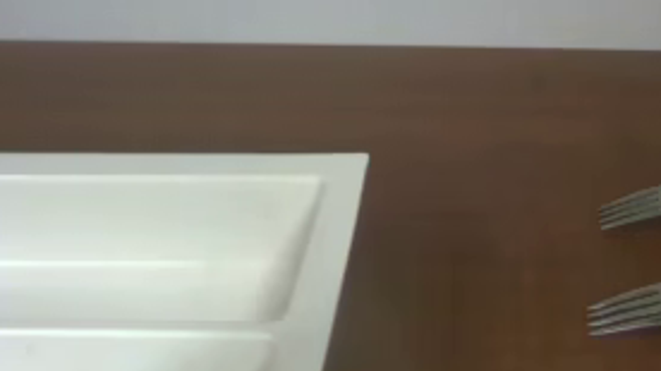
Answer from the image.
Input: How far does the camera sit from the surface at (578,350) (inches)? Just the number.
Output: 12.8
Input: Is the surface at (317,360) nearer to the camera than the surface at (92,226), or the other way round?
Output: surface at (317,360)
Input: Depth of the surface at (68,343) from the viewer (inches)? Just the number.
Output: 12.2
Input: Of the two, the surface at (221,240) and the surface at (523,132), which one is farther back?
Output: surface at (523,132)
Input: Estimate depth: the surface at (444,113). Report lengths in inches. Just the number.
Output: 20.2
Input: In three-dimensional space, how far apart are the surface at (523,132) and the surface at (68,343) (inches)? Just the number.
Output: 11.5
